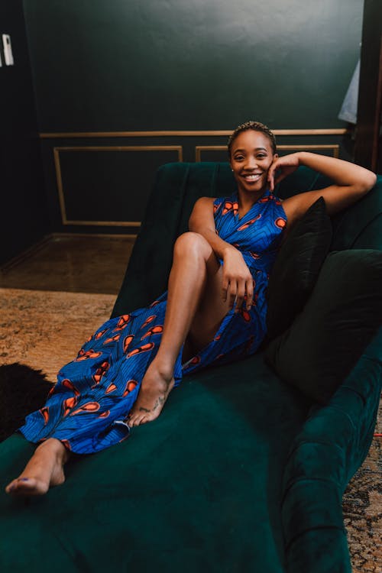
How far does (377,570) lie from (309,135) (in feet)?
10.2

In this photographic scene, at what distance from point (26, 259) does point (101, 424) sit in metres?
2.99

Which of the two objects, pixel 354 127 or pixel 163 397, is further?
pixel 354 127

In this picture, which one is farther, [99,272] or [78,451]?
[99,272]

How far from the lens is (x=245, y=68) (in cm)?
369

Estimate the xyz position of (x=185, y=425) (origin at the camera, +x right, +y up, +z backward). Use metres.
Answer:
(-0.01, -0.35, -1.26)

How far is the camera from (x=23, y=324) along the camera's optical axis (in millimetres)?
2818

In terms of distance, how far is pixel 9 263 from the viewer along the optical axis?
3.80 metres

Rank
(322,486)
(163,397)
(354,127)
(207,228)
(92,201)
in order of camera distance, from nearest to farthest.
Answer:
(322,486) < (163,397) < (207,228) < (354,127) < (92,201)

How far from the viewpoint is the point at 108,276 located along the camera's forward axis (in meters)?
3.55

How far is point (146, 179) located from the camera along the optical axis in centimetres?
414

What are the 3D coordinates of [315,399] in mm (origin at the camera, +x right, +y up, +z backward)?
(298, -271, -1211)

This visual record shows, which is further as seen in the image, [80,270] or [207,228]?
[80,270]

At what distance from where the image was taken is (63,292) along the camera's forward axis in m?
3.28

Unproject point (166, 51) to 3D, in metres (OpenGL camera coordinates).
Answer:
(-0.18, 1.74, -3.77)

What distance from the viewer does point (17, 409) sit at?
6.40ft

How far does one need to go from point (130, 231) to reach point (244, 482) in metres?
3.42

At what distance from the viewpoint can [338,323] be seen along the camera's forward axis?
3.90ft

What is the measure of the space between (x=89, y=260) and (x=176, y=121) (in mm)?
1267

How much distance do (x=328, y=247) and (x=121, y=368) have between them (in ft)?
2.25

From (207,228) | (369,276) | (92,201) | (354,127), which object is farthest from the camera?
(92,201)

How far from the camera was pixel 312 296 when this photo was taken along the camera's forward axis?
134cm

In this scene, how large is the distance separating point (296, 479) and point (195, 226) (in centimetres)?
104
